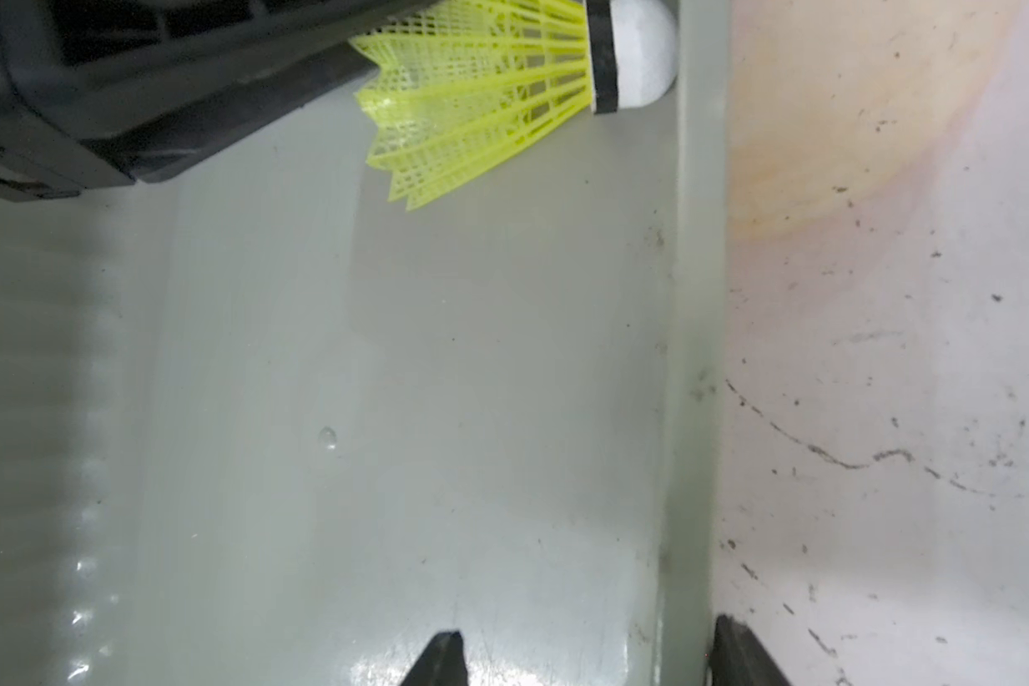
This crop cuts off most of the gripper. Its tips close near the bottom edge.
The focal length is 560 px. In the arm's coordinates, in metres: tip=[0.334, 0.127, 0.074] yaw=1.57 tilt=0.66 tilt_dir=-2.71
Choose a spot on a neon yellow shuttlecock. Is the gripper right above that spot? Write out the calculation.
Neon yellow shuttlecock: pixel (505, 58)
Spot straight below the gripper: (653, 574)
Error right in the image ~ -0.028 m
Error up in the image ~ 0.120 m
Image right, in the arm's axes = (cos(yaw), sin(yaw)) = (cos(1.57), sin(1.57)) = (0.001, 1.000)
Image up, in the arm's axes = (-sin(yaw), cos(yaw)) = (-1.000, 0.001)
Move = error right * image right + error up * image up = -0.028 * (0.001, 1.000) + 0.120 * (-1.000, 0.001) = (-0.120, -0.028) m
New position = tip + move = (0.334, 0.127) + (-0.120, -0.028) = (0.214, 0.099) m
Length of the move = sqrt((-0.120)**2 + (-0.028)**2) = 0.123 m
Lined up (within 0.02 m)? 0.123 >= 0.02, so no
